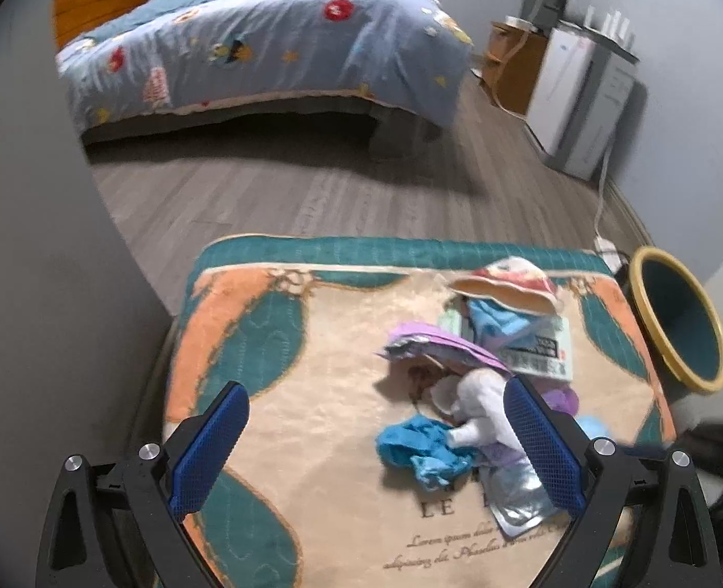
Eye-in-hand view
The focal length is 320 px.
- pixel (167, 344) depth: 41.8 cm.
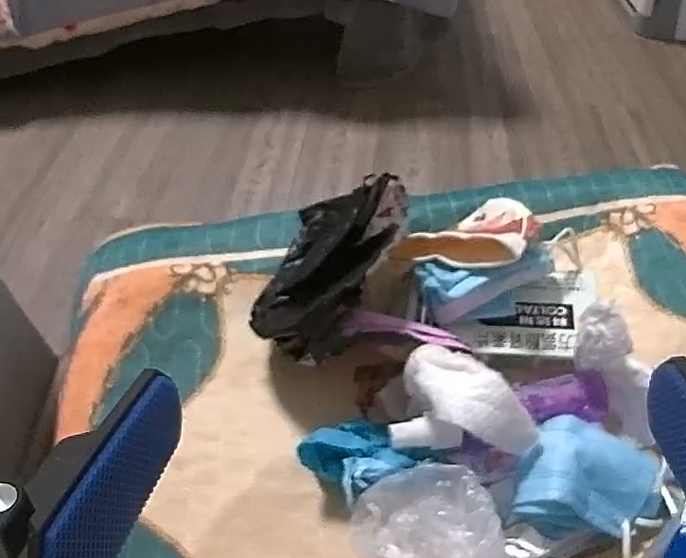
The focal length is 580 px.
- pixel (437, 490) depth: 26.7 cm.
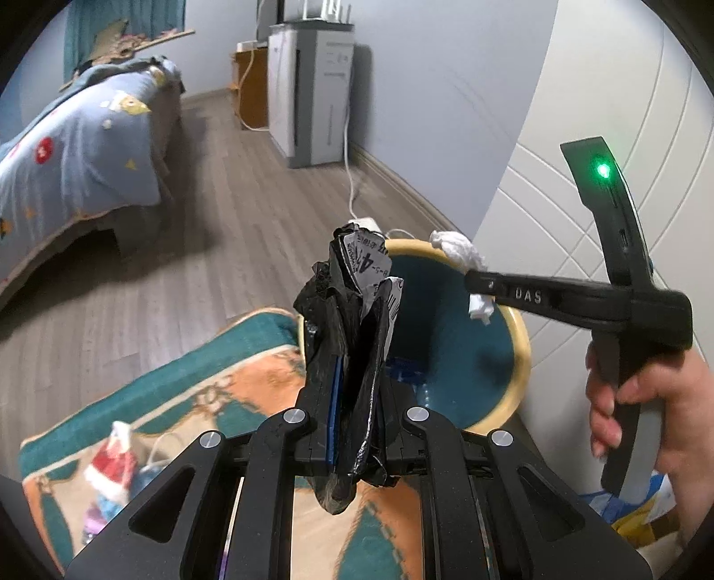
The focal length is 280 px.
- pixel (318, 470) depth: 6.5 cm.
